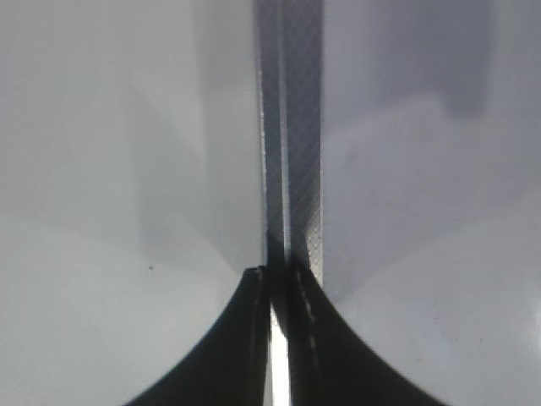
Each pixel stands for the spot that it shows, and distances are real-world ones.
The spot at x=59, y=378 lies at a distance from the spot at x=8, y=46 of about 11 centimeters.
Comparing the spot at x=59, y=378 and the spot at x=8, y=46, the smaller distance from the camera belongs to the spot at x=8, y=46.
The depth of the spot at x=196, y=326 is 14 centimeters.
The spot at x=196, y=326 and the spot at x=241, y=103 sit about 7 centimeters from each other.
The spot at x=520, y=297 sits 14 centimeters from the camera.
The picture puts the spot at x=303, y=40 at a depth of 11 centimeters.
